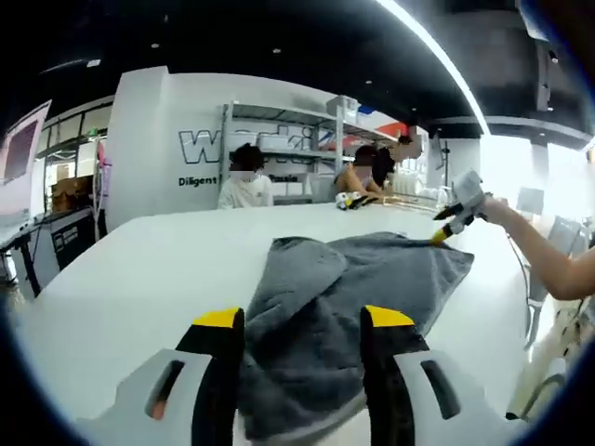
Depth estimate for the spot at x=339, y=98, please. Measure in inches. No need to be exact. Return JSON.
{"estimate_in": 104}
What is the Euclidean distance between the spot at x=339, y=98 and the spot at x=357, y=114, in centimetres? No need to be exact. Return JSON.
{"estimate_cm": 43}
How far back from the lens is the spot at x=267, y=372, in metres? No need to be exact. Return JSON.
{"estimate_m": 0.13}
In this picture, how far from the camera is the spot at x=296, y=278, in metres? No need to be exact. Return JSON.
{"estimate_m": 0.22}
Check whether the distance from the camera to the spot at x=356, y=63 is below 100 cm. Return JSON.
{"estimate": false}
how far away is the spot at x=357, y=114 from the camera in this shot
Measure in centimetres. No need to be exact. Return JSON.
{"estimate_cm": 287}
